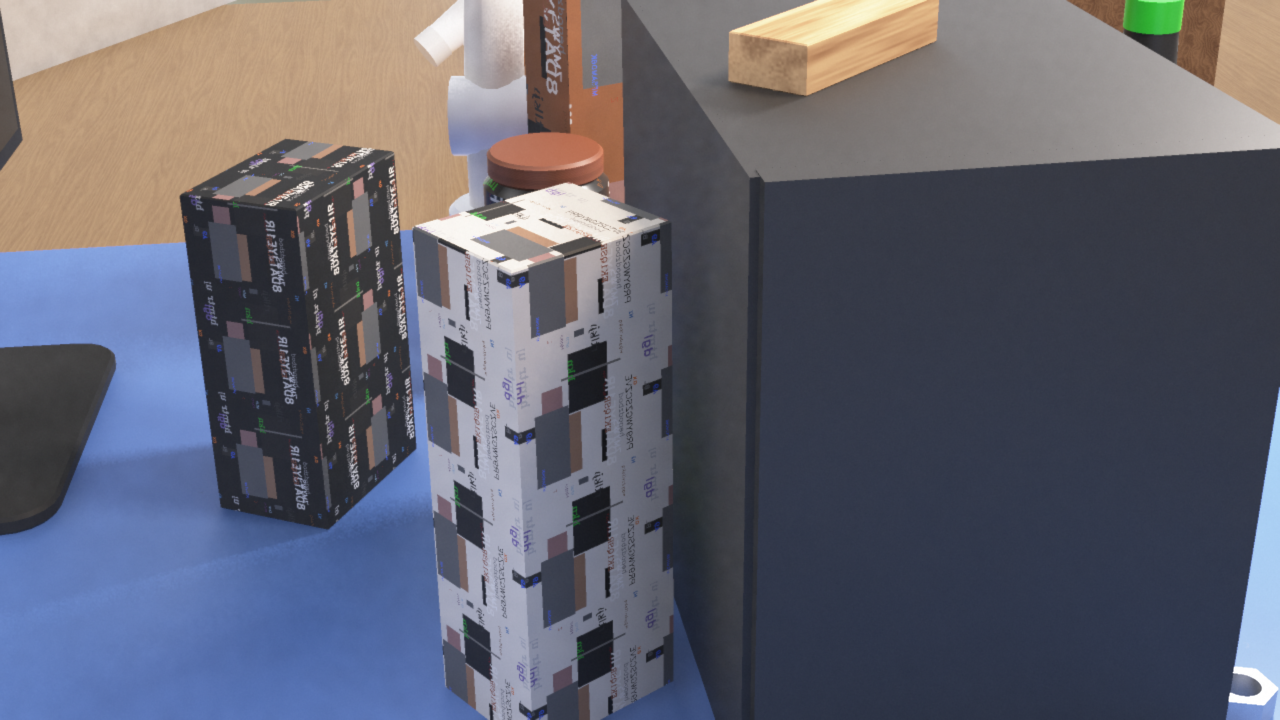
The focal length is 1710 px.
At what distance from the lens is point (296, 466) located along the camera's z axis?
2.815ft

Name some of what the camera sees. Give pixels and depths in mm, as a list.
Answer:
- box (302,328): 821 mm

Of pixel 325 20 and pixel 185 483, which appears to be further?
pixel 325 20

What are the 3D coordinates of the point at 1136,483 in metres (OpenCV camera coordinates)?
(0.185, 0.046, 0.638)

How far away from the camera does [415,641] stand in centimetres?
77.7

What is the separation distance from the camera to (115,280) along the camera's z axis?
117.7cm

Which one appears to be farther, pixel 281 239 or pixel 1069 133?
pixel 281 239

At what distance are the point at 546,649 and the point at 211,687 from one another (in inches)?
6.46

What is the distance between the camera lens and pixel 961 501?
0.629 meters

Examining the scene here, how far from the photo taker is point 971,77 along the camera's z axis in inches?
26.65

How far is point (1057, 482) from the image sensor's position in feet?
2.075

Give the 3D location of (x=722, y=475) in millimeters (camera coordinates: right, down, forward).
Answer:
(32, 45, 661)

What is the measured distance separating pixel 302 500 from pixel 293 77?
3.730 meters

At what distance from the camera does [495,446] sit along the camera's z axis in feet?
2.144

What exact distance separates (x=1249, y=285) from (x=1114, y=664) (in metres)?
0.162

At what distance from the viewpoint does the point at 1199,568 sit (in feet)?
2.165

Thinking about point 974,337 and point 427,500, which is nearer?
point 974,337

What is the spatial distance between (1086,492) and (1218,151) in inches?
5.30
